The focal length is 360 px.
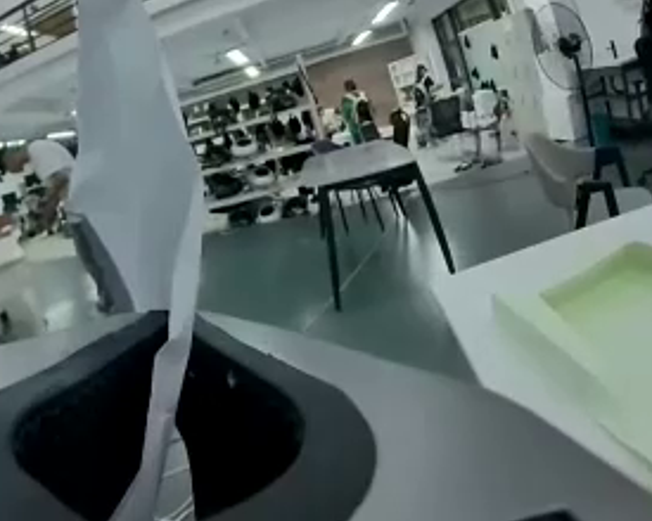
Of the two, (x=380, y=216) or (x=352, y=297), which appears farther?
(x=380, y=216)

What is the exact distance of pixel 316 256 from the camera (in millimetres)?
2928

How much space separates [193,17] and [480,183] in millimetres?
3443

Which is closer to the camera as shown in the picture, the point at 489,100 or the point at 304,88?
the point at 304,88

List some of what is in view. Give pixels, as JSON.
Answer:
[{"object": "paper", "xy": [131, 131]}]

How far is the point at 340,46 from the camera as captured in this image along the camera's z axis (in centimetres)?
602.0

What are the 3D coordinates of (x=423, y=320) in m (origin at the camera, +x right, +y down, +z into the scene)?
(0.472, 0.297, 1.921)

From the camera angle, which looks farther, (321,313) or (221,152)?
(221,152)

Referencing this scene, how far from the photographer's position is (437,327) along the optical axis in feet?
6.045

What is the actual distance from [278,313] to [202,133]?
2555mm

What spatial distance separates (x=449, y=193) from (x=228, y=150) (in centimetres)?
232.6

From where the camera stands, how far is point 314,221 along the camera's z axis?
12.325ft

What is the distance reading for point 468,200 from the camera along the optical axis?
3.468m

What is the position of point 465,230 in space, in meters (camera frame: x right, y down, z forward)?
(1.041, -0.181, 2.857)

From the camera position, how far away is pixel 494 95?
540.1 centimetres

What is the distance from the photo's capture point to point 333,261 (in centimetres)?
210.0

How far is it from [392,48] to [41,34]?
19.447ft

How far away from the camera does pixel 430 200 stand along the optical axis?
202.3 centimetres
